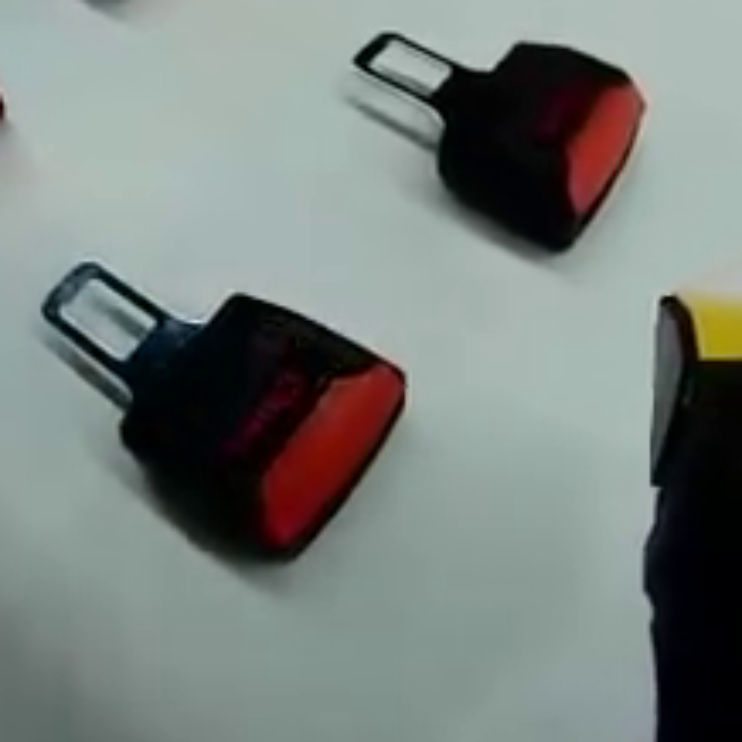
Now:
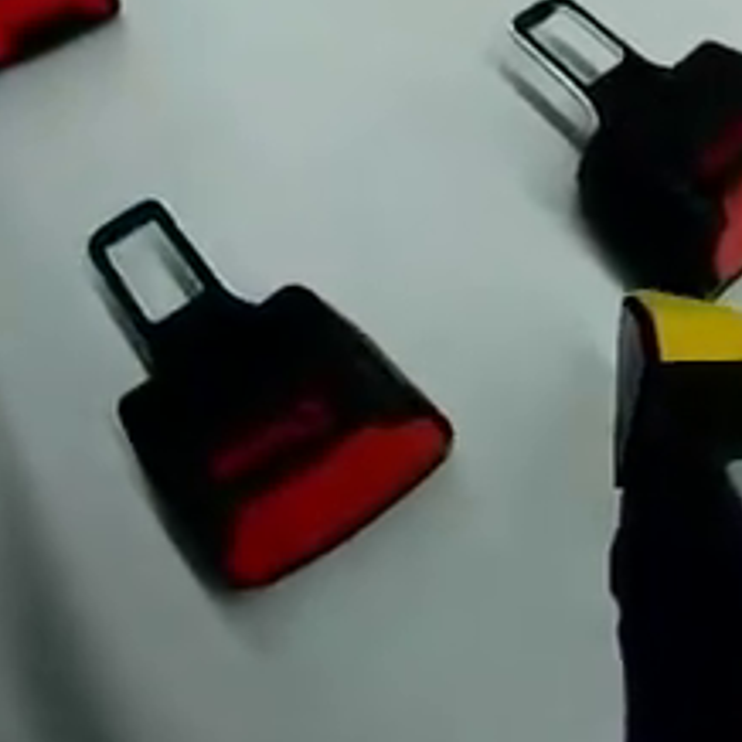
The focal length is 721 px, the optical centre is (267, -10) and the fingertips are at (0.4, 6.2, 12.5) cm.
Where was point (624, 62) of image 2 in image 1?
[453, 75]
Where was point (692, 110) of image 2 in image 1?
[520, 96]
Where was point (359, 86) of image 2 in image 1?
[233, 137]
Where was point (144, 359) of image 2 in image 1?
[118, 395]
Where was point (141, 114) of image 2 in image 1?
[48, 197]
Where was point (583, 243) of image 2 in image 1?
[453, 216]
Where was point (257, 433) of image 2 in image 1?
[251, 414]
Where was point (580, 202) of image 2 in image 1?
[443, 188]
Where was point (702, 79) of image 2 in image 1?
[522, 72]
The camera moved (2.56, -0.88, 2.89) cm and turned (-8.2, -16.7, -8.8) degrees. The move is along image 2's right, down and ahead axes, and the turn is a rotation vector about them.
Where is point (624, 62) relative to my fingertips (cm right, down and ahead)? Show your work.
In image 1: (453, 75)
Lens distortion: too large to triangulate
Estimated depth: about 16.3 cm
Right of the camera: about 8.9 cm
Down from the camera: about 1.8 cm
Offset = (right, down, depth) - fingertips = (8.9, 1.8, 16.3) - (0.4, 6.2, 12.5) = (8.5, -4.4, 3.8) cm
Would the fingertips close on that exact spot? no
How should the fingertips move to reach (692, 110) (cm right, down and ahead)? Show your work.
In image 1: (520, 96)
Lens distortion: too large to triangulate
Estimated depth: about 13.8 cm
Right of the camera: about 9.4 cm
Down from the camera: about 2.7 cm
Offset = (right, down, depth) - fingertips = (9.4, 2.7, 13.8) - (0.4, 6.2, 12.5) = (9.0, -3.5, 1.3) cm
Would the fingertips close on that exact spot? no
